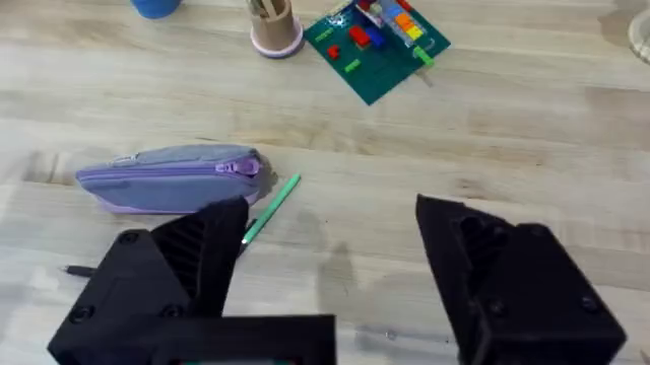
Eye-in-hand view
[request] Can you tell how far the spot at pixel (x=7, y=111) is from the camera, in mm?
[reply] 562 mm
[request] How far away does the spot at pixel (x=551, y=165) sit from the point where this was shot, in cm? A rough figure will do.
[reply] 49 cm
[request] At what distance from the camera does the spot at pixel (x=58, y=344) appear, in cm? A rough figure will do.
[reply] 10 cm
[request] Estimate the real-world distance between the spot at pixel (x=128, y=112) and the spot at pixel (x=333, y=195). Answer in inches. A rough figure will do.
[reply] 13 in
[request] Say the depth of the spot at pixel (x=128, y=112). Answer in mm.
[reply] 550 mm
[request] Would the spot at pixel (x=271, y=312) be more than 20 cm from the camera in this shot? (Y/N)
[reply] Y
